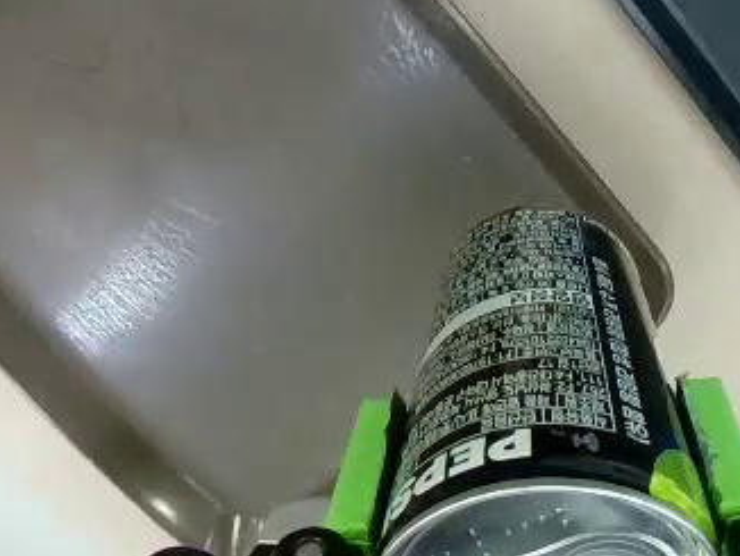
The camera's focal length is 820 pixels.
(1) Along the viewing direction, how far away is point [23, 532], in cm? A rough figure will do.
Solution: 49cm
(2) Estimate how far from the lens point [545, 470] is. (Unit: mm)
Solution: 102mm
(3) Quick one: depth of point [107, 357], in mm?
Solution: 406mm
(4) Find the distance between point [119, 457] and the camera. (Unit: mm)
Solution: 417mm
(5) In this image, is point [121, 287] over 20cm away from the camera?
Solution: yes
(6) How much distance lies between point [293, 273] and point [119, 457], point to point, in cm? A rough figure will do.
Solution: 15cm
